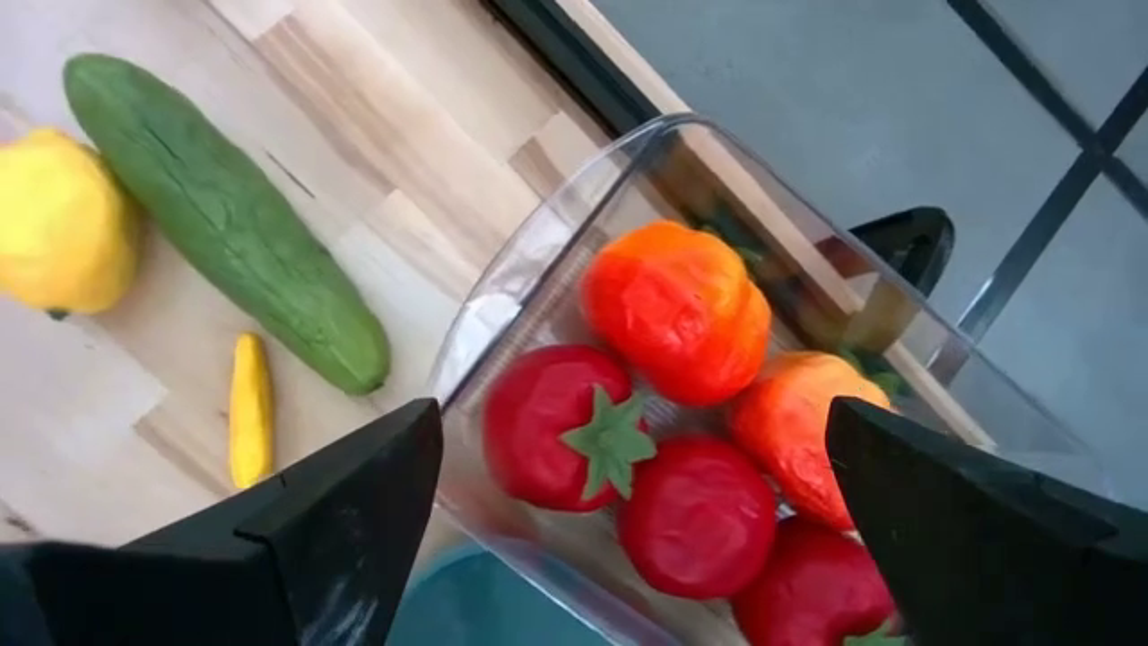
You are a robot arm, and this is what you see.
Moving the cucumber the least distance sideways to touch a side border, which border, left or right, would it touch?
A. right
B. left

B. left

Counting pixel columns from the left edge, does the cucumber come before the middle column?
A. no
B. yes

B. yes

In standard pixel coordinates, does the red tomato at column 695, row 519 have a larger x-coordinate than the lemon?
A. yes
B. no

A. yes

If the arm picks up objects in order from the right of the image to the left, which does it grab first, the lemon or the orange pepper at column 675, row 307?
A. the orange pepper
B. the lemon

A. the orange pepper

